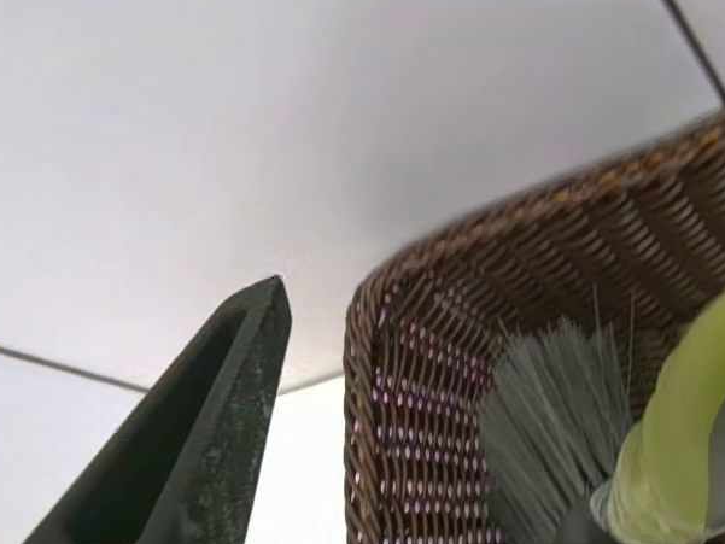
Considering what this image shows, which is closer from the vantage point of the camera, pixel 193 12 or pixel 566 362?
pixel 193 12

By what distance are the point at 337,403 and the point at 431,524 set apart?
18.8 cm

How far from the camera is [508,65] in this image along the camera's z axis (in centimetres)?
26.8

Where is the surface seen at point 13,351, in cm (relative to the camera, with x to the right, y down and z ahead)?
(-19.7, 4.7, 48.7)

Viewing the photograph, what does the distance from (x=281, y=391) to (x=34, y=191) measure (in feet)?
0.799

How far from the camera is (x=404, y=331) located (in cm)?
36.2

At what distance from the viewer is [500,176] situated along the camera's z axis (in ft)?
1.057

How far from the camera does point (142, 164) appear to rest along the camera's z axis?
32.8 centimetres

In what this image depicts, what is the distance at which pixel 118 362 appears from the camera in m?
0.505

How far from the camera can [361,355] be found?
34.9cm

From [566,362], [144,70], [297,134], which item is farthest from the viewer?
[566,362]

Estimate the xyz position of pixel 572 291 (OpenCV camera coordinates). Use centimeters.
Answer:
(9.6, 0.9, 34.6)

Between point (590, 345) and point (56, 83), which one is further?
point (590, 345)

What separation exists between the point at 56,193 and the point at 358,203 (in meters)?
0.123

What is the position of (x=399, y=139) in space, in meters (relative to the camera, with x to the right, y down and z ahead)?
(0.016, -0.050, 0.305)

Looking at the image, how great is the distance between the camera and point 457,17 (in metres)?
0.251

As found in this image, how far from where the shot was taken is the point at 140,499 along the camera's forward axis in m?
0.087

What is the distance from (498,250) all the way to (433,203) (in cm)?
3.5

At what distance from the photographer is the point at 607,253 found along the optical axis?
32.3cm

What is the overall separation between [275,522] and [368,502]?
21.1 centimetres

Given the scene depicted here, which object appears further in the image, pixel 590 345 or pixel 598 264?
pixel 590 345

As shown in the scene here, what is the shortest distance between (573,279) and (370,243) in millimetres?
97

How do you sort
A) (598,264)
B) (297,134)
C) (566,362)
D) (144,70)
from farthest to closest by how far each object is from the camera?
(566,362), (598,264), (297,134), (144,70)
